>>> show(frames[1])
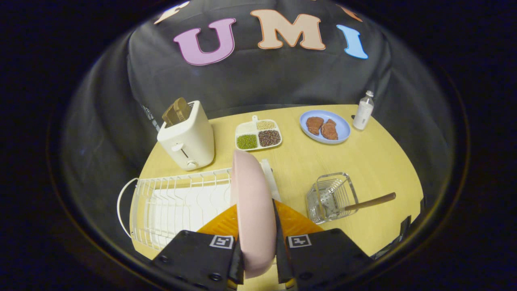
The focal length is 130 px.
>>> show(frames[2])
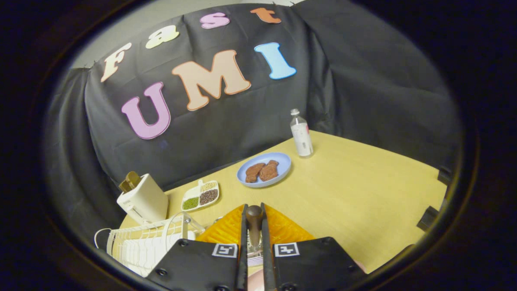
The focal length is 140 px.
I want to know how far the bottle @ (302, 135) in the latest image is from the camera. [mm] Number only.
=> 488
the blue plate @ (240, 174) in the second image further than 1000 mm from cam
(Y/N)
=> N
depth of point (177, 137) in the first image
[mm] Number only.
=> 267
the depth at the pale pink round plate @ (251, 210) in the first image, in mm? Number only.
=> 85
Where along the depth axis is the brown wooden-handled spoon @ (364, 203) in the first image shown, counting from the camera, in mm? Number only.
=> 147
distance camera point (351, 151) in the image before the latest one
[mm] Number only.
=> 392
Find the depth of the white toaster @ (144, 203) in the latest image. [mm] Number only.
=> 294
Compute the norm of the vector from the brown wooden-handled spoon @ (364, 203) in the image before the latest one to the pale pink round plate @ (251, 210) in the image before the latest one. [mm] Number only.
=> 186
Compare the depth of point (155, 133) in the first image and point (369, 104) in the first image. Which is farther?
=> point (155, 133) in the first image
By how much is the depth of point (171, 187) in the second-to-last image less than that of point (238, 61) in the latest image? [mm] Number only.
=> 346
